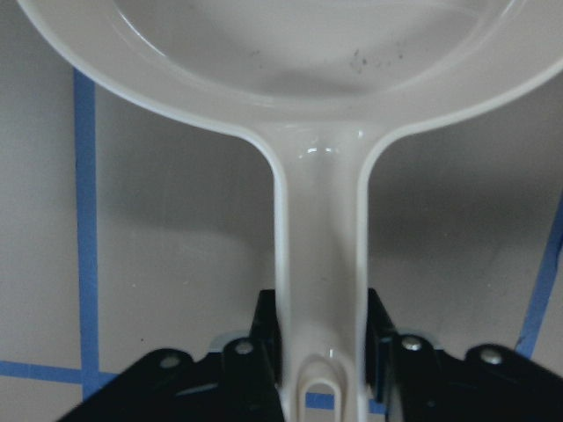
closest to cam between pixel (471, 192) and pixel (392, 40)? Of pixel (471, 192) and pixel (392, 40), the one in front from the camera's view is pixel (392, 40).
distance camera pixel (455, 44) The depth of pixel (455, 44) is 6.5 inches.
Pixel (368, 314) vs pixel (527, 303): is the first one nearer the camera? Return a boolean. true
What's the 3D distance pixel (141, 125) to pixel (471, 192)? The 3D distance between pixel (141, 125) and pixel (471, 192) comes to 6.4 inches.
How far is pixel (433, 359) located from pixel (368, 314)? Measured point to point, pixel (433, 359) and pixel (368, 314) are 1.4 inches apart.
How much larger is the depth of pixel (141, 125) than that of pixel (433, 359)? The depth of pixel (141, 125) exceeds that of pixel (433, 359) by 3.7 inches.
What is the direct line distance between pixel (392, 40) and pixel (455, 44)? Measured in 3D, the distance from pixel (392, 40) to pixel (455, 44) is 1.0 inches.
